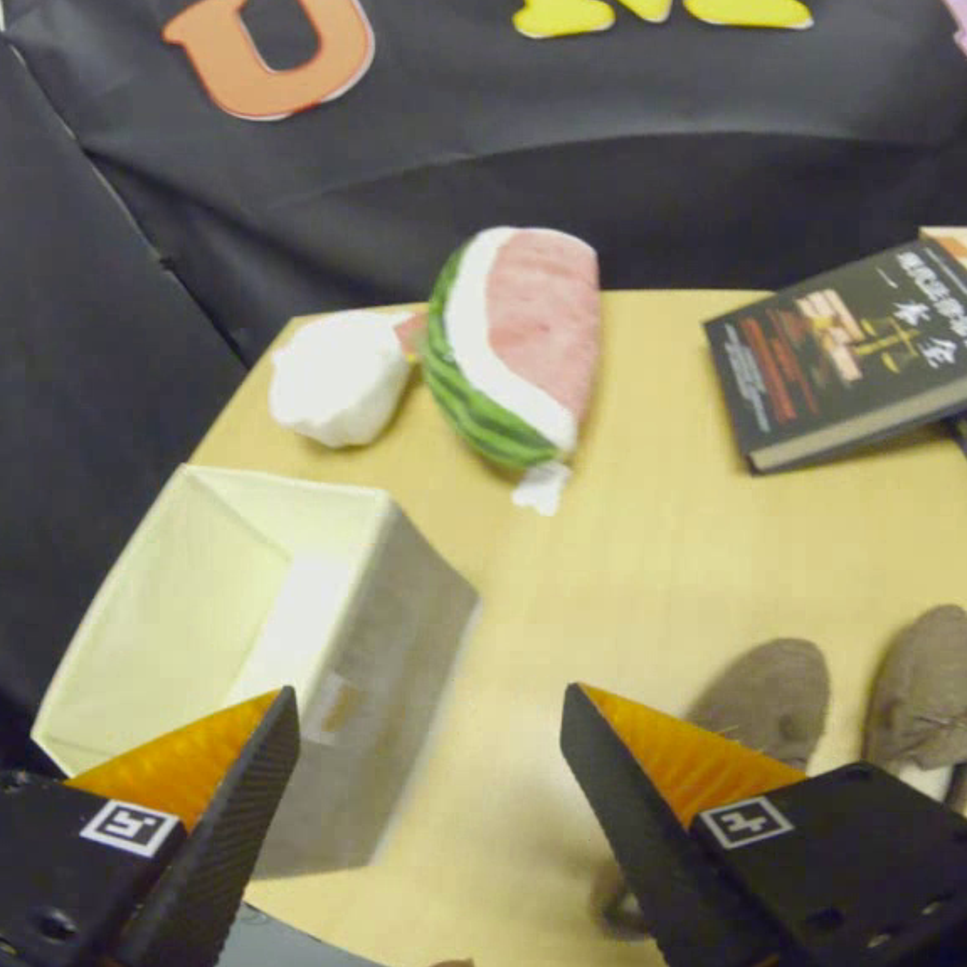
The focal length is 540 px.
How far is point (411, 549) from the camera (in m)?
0.30
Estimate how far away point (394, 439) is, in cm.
56.4
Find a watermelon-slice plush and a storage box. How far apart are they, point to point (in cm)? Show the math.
Watermelon-slice plush: at (515, 303), depth: about 42.7 cm
Storage box: at (283, 586), depth: about 46.0 cm
Offset in the image plane: about 34.3 cm
Depth offset = 46.0 - 42.7 = 3.3 cm
Straight-line distance = sqrt(offset in the image plane^2 + depth offset^2) = sqrt(34.3^2 + 3.3^2) = 34.5 cm
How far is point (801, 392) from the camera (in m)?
0.35
